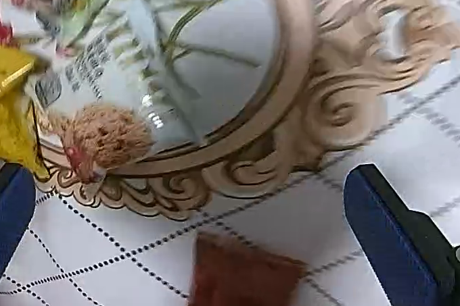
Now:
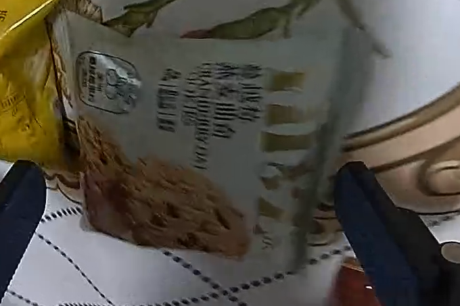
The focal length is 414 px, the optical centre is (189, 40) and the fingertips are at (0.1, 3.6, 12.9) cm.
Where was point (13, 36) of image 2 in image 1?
[9, 84]
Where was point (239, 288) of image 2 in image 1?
[136, 251]
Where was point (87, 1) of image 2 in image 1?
[49, 69]
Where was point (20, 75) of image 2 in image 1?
[13, 107]
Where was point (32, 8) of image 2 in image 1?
[18, 69]
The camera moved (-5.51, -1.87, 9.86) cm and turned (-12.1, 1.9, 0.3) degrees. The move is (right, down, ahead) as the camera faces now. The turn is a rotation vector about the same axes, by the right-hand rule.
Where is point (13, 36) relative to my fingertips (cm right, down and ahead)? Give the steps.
In image 1: (9, 84)
Lens distortion: too large to triangulate
Depth by eye ≈ 11.6 cm
Right of the camera ≈ -5.3 cm
Down from the camera ≈ -0.1 cm
From the fingertips = (right, down, depth) - fingertips = (-5.3, -0.1, 11.6) - (0.1, 3.6, 12.9) = (-5.4, -3.7, -1.3) cm
If I closed now, would that point be between the fingertips? no
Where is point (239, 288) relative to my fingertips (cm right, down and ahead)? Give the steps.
In image 1: (136, 251)
Lens distortion: large, but it has little effect on this depth
Corrected for the turn = (136, 251) rotated by (12.1, -1.9, -0.3) degrees = (127, 151)
Parallax in y = 151 - 288 = -137 px
Pixels from centre = 151 - 40 = 111 px
Depth = (focal length · move down - pixels from centre · move ahead) / parallax = (414 · (-1.87) - 111 · 9.86) / (-137) = (-774.18 - 1094.46) / (-137) = -1868.64 / (-137) = 13.6 cm
Right of the camera ≈ 1.9 cm
Down from the camera ≈ 9.4 cm
From the fingertips = (right, down, depth) - fingertips = (1.9, 9.4, 13.6) - (0.1, 3.6, 12.9) = (1.8, 5.8, 0.7) cm
If I closed now, would that point be between the fingertips? no
